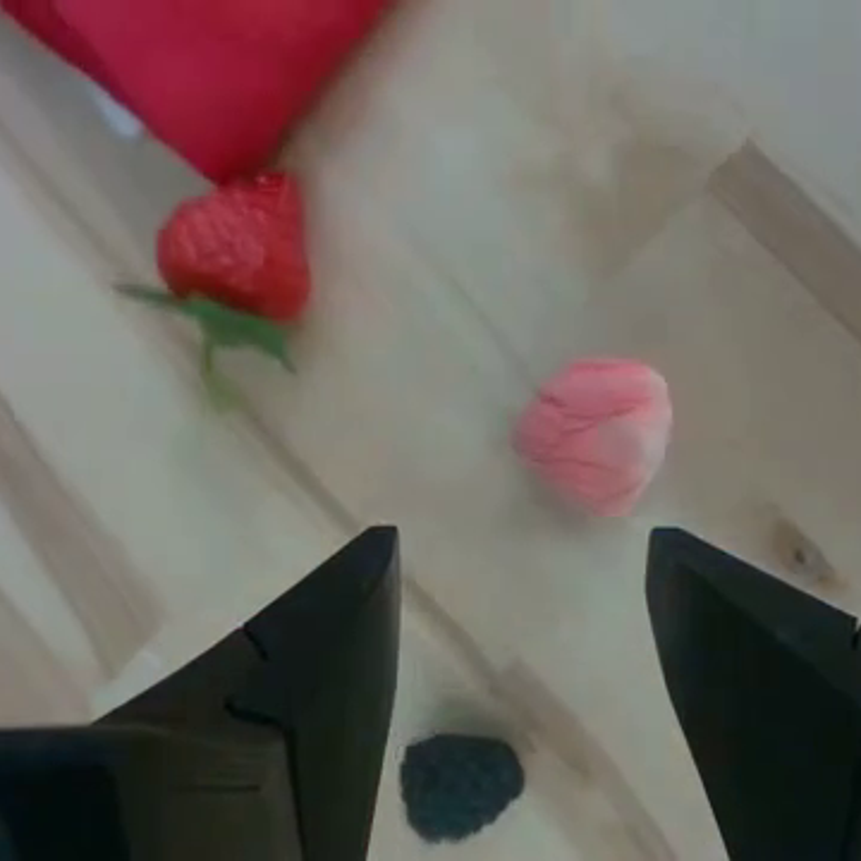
the strawberry grasp width: 30 mm
viewer distance to the dark berry: 168 mm
camera-to-strawberry distance: 158 mm
distance from the dark berry located at (460, 785) to the strawberry located at (240, 245): 123 mm
